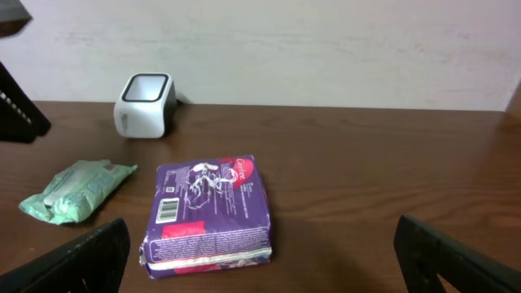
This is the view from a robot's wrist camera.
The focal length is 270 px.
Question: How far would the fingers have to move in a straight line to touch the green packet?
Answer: Approx. 303 mm

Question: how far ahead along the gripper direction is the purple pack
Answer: Approx. 98 mm

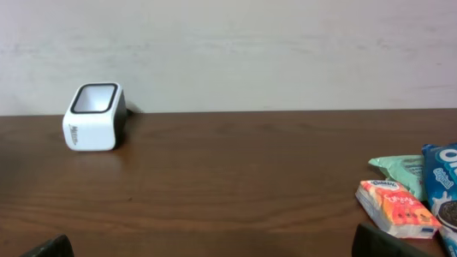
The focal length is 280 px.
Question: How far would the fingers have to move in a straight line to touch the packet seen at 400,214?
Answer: Approx. 295 mm

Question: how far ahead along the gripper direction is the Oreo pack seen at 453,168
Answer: Approx. 222 mm

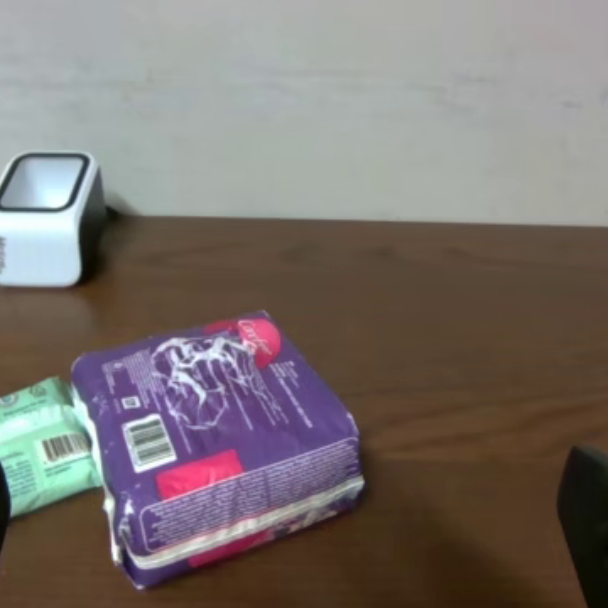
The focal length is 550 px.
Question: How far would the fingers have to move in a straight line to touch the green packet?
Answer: Approx. 232 mm

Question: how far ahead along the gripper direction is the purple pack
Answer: Approx. 121 mm

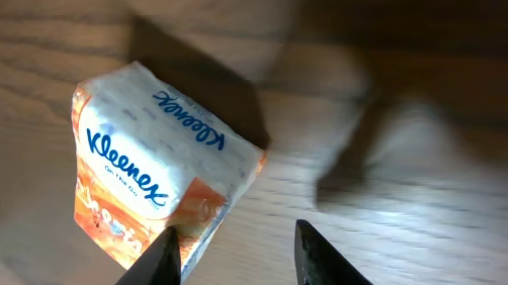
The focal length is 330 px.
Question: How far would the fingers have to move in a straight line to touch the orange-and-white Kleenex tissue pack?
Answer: Approx. 31 mm

